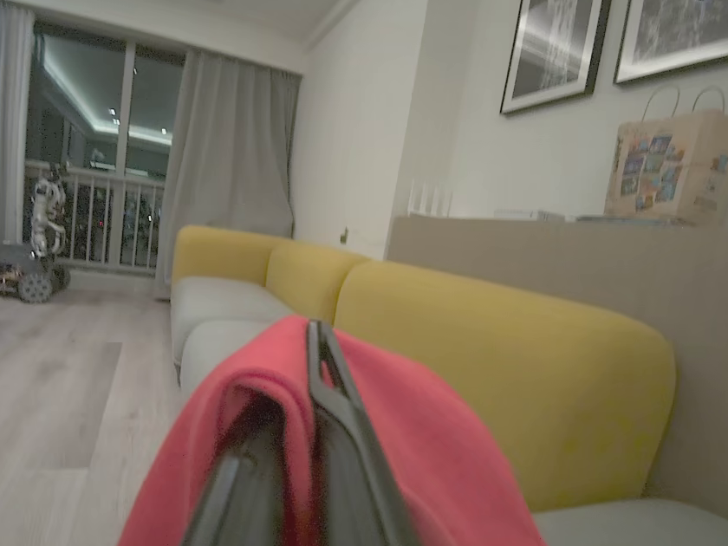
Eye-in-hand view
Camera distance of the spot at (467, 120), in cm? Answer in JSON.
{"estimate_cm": 215.2}
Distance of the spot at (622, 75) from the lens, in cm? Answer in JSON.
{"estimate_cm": 150.0}
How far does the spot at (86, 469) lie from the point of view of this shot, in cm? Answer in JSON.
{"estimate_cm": 111.6}
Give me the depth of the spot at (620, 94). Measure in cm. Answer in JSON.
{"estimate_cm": 151.1}
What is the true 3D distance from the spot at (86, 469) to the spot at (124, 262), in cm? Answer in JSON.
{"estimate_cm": 267.3}
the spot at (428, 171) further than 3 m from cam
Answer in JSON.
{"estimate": false}
